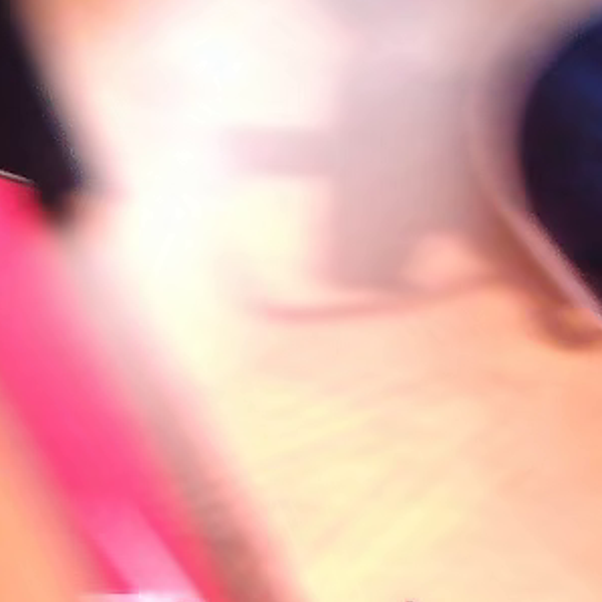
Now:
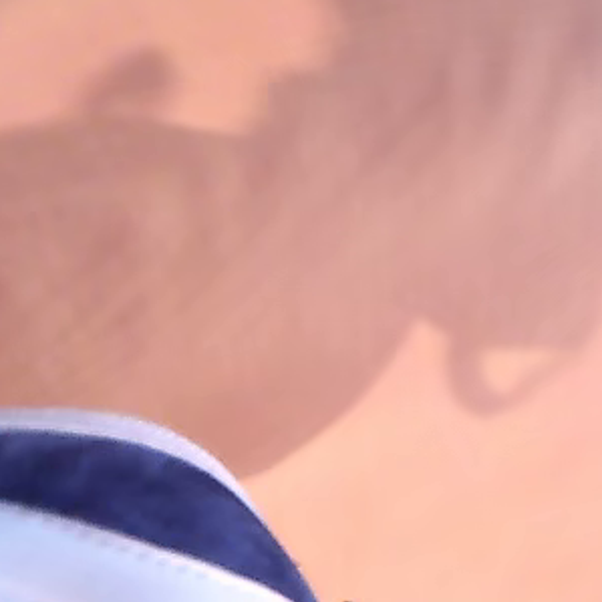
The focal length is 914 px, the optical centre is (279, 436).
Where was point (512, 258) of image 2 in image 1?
out of view
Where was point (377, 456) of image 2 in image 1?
out of view
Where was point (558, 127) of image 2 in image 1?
out of view
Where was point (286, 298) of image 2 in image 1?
out of view
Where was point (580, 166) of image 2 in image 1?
out of view
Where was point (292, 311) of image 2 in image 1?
out of view
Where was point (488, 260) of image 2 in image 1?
out of view
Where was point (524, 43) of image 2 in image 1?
out of view
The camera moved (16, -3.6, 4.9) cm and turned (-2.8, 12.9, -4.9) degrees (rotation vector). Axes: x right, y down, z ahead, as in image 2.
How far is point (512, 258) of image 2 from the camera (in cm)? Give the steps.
Match in image 1: out of view, so can't triangulate
Depth by eye ≈ 24.5 cm
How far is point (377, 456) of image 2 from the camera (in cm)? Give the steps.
Match in image 1: out of view, so can't triangulate
Depth by eye ≈ 25.3 cm
